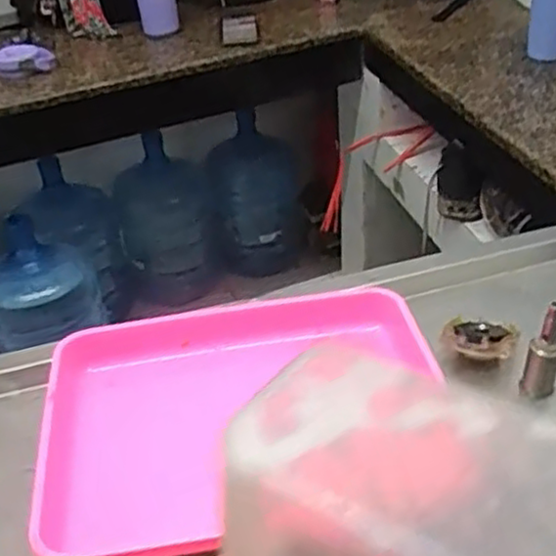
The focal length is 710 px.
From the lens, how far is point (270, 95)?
1.447m

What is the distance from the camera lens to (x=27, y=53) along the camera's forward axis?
4.428ft

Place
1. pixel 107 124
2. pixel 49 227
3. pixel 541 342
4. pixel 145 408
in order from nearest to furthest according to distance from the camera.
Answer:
1. pixel 541 342
2. pixel 145 408
3. pixel 107 124
4. pixel 49 227

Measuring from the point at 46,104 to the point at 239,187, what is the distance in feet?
2.603

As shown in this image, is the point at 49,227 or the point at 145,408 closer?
the point at 145,408

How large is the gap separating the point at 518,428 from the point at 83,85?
1193 millimetres

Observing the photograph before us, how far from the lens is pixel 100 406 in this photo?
69.2 cm

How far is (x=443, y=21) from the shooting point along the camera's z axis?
1.472m

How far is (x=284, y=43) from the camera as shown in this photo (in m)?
1.393

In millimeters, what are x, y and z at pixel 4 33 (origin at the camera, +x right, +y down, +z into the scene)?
(-594, -530, 1549)

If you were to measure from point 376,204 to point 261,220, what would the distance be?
0.398m

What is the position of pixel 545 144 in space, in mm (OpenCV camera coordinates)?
(365, -182, 975)

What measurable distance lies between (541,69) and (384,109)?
33.0cm

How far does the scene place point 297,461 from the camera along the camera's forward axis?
263 millimetres

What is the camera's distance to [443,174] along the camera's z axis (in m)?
1.263

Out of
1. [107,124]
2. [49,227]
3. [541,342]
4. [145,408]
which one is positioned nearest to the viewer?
[541,342]

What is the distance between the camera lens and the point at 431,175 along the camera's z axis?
1.349 meters

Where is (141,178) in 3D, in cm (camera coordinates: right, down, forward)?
(-37.1, -26.9, 192.5)

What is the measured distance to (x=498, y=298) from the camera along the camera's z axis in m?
0.780

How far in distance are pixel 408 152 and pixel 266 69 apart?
0.324 m

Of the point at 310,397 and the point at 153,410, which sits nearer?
the point at 310,397

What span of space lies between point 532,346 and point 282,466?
1.405ft

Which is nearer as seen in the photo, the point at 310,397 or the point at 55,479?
the point at 310,397
